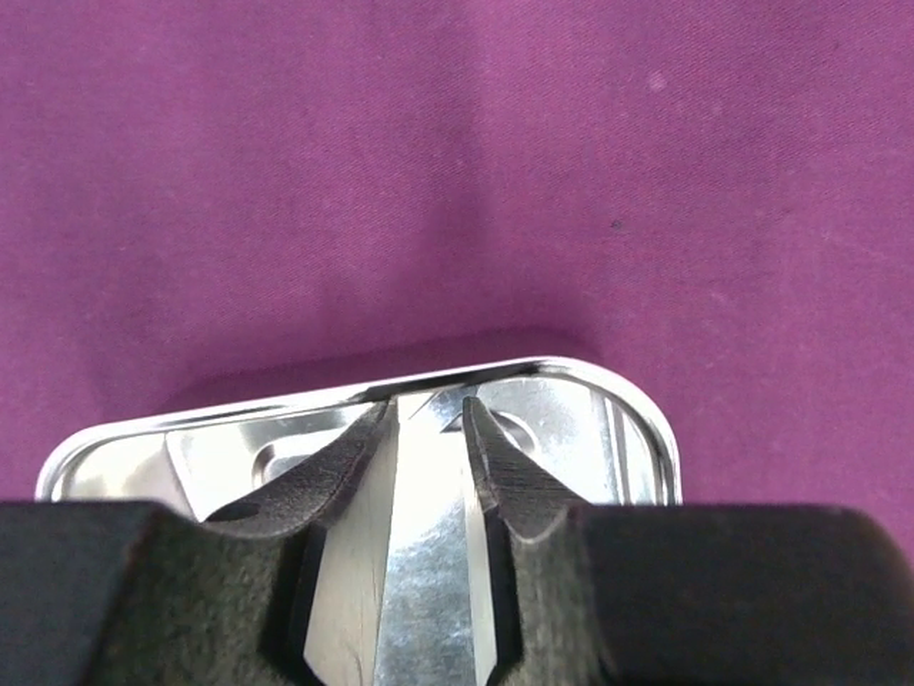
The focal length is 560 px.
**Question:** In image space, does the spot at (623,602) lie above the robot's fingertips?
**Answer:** No.

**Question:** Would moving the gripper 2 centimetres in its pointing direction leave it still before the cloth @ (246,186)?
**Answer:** Yes.

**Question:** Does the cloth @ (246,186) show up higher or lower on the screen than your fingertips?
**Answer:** Higher.

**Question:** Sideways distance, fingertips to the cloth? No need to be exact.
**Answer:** 5 centimetres to the left.

